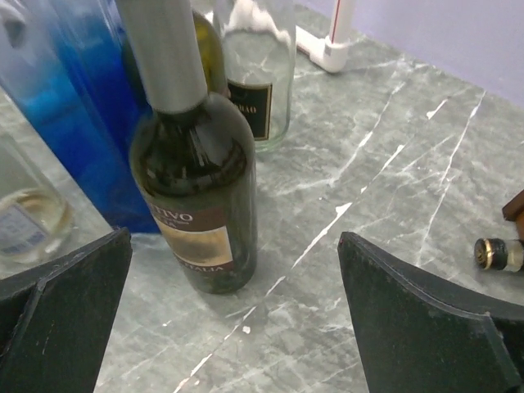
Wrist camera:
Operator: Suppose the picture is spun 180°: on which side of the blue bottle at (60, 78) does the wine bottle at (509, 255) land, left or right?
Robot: left
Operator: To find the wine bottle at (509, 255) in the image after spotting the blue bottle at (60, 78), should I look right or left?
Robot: right
